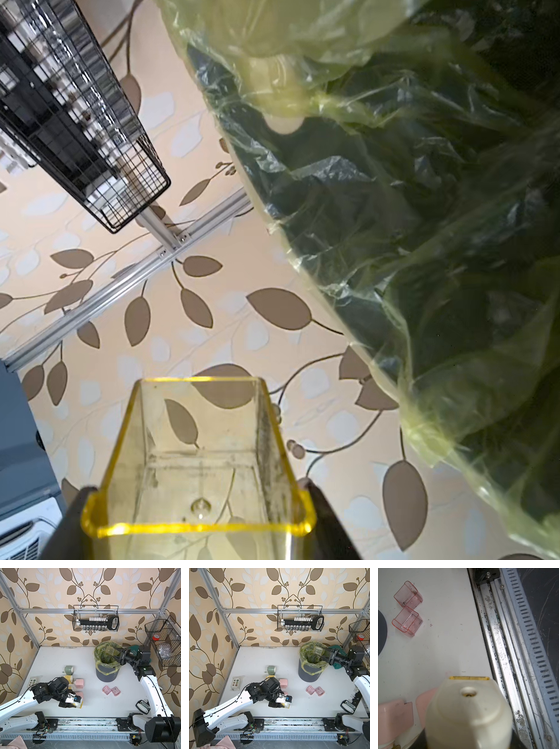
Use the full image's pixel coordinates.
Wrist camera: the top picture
**Question:** Is the surface at column 412, row 222 or is the surface at column 30, row 298 the farther one from the camera?
**Answer:** Of the surface at column 412, row 222 and the surface at column 30, row 298, the more distant from the viewpoint is the surface at column 30, row 298.

**Question:** The surface at column 320, row 275 and the surface at column 63, row 101: which is further from the camera?
**Answer:** In this photo, of the surface at column 320, row 275 and the surface at column 63, row 101, the more distant one is the surface at column 63, row 101.

**Question:** How far from the camera would you say the surface at column 379, row 133 is?
**Answer:** The picture puts the surface at column 379, row 133 at a depth of 0.20 meters.

**Question:** What is the distance between the camera and the surface at column 243, row 134?
**Answer:** The depth of the surface at column 243, row 134 is 0.20 meters.

**Question:** Please tell me the depth of the surface at column 59, row 211 as seen from the camera.
**Answer:** The surface at column 59, row 211 appears at a camera distance of 0.59 meters.

